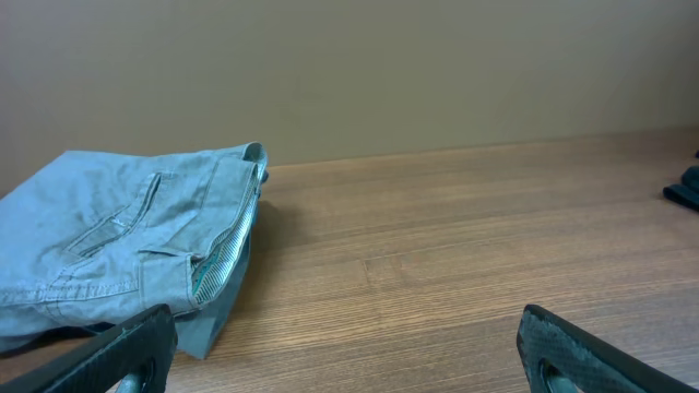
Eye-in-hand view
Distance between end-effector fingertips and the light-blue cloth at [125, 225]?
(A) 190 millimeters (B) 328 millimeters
B
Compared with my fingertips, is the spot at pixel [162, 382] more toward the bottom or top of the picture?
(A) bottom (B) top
A
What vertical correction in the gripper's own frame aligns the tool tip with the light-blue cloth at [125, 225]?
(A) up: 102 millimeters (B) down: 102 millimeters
B
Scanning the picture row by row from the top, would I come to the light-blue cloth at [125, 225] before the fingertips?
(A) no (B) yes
B
